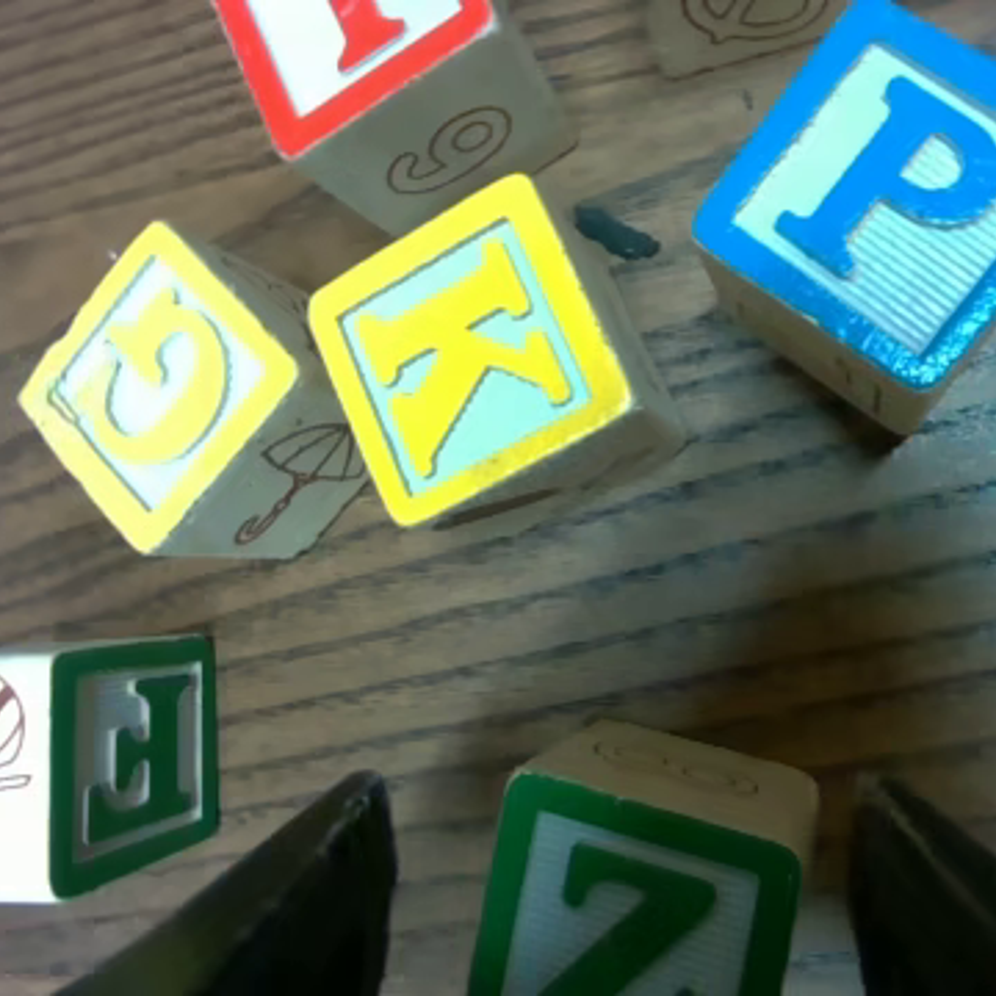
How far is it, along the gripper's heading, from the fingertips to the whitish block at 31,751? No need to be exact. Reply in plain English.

The gripper's remaining advance to be level with the whitish block at 31,751 is 1 cm.

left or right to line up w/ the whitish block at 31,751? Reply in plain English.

Compared with the jaws, the whitish block at 31,751 is off to the left.

